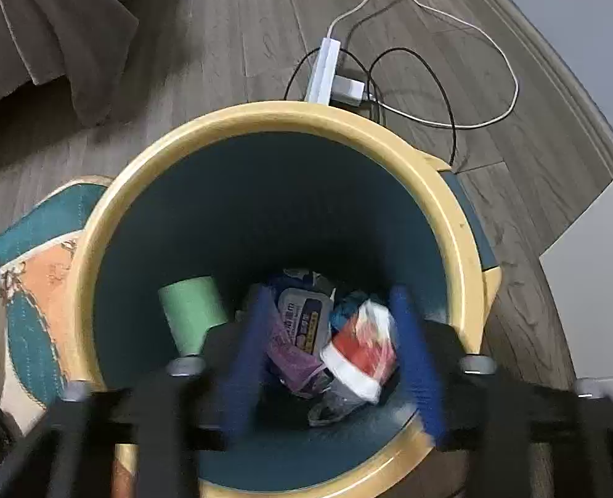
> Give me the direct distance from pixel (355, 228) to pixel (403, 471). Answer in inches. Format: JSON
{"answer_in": 8}
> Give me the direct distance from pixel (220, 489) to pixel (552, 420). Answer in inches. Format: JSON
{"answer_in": 7}
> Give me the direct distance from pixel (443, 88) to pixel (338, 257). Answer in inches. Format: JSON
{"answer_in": 14}
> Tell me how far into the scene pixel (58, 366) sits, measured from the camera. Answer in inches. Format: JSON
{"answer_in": 9}
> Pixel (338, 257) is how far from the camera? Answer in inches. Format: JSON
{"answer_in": 15}
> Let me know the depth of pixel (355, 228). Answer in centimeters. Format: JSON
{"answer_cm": 32}
